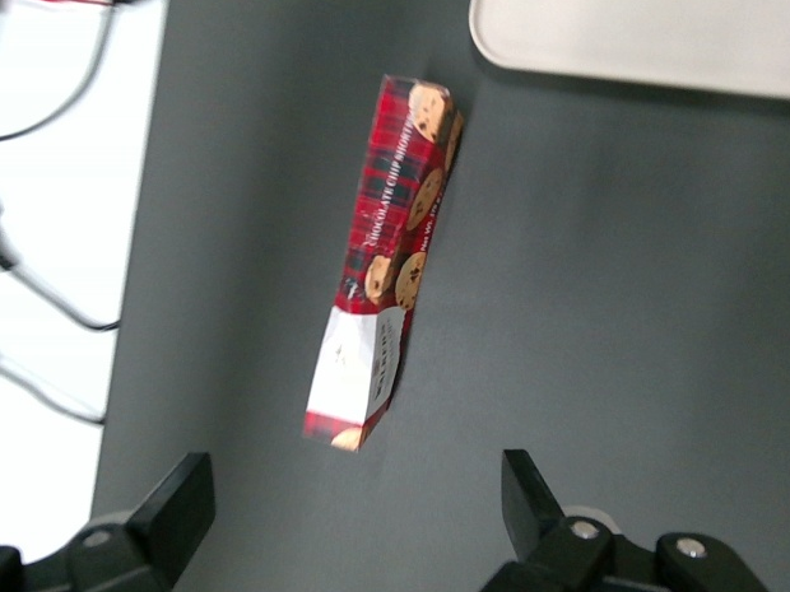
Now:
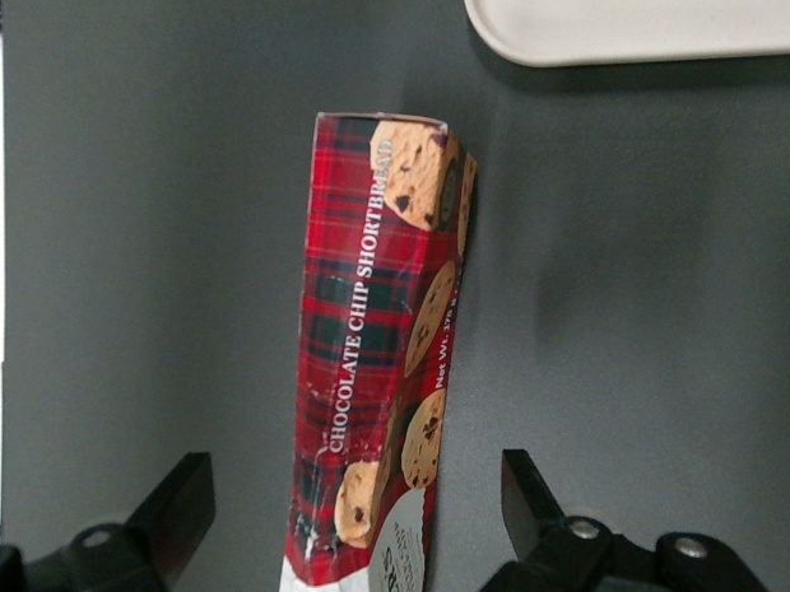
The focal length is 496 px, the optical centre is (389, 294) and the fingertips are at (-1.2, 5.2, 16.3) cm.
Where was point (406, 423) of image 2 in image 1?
[402, 263]
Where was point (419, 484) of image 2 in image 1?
[403, 306]
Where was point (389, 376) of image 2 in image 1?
[402, 212]
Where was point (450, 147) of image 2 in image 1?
[449, 103]
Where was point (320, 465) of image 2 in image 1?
[363, 251]
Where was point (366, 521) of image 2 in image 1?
[379, 289]
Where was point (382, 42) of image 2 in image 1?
[417, 38]
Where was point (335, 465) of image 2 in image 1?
[370, 252]
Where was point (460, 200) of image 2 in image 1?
[450, 136]
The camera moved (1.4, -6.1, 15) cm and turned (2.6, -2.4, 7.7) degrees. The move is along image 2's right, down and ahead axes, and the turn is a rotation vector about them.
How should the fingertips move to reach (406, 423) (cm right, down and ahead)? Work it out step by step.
In image 1: (402, 263)
Lens distortion: small
Without the rotation = (402, 263) rotated by (-2.6, 2.4, -7.7) degrees = (420, 283)
Shift in y = 283 - 423 = -140 px
Pixels from centre = 283 - 294 = -11 px
Depth = (focal length * move down - pixels from centre * move ahead) / shift = (496 * (-6.1) - (-11) * 15) / (-140) = (-3025.6 - (-165)) / (-140) = -2860.6 / (-140) = 20.4 cm
Right of the camera = (x - centre x) * depth / focal length = (406 - 389) * 20.4 / 496 = 0.7 cm
Down from the camera = (y - centre y) * depth / focal length = (423 - 294) * 20.4 / 496 = 5.3 cm
From the fingertips = (right, down, depth) - fingertips = (0.7, 5.3, 20.4) - (-1.2, 5.2, 16.3) = (1.9, 0.1, 4.1) cm
If I closed now, would that point be between the fingertips? no
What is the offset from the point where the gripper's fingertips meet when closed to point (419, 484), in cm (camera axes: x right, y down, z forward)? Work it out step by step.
In image 1: (403, 306)
Lens distortion: small
Without the rotation = (403, 306) rotated by (-2.6, 2.4, -7.7) degrees = (427, 325)
Shift in y = 325 - 484 = -159 px
Pixels from centre = 325 - 294 = 31 px
Depth = (focal length * move down - pixels from centre * move ahead) / shift = (496 * (-6.1) - 31 * 15) / (-159) = (-3025.6 - 465) / (-159) = -3490.6 / (-159) = 22.0 cm
Right of the camera = (x - centre x) * depth / focal length = (419 - 389) * 22.0 / 496 = 1.3 cm
Down from the camera = (y - centre y) * depth / focal length = (484 - 294) * 22.0 / 496 = 8.4 cm
From the fingertips = (right, down, depth) - fingertips = (1.3, 8.4, 22.0) - (-1.2, 5.2, 16.3) = (2.5, 3.2, 5.7) cm
If I closed now, would that point be between the fingertips? no
